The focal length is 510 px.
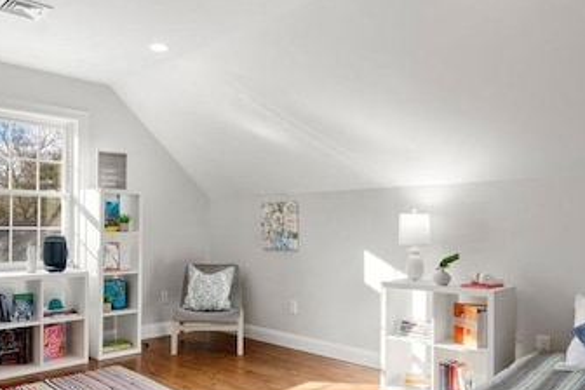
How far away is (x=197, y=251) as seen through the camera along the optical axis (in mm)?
5497

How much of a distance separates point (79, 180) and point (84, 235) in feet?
1.71

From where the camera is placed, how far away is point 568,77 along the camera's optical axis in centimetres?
280

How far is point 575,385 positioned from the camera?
249 centimetres

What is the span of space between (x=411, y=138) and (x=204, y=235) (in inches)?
110

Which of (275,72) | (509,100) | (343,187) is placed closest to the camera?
(509,100)

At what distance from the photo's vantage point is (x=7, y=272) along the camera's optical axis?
3.96m

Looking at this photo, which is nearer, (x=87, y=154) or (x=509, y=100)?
(x=509, y=100)

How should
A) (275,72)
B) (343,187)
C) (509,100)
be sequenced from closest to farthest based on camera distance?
(509,100)
(275,72)
(343,187)

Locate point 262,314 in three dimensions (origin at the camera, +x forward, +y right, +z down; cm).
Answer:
(506, -32, 121)

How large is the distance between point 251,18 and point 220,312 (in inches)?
101

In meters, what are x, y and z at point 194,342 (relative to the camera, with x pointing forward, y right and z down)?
(4.91, -0.98, 1.46)

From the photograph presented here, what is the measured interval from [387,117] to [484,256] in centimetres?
121

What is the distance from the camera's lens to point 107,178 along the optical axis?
15.2 ft

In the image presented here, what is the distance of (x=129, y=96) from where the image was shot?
4795 mm

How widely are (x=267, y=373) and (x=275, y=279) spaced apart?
117cm

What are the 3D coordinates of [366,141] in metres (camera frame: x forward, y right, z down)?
(3.88, 0.54, -0.39)

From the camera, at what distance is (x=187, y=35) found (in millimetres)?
3554

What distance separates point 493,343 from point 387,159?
4.95 ft

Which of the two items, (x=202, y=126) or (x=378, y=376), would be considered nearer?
(x=378, y=376)

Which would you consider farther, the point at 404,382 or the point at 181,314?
the point at 181,314

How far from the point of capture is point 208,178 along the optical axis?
534 cm

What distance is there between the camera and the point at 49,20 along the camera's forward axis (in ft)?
10.8
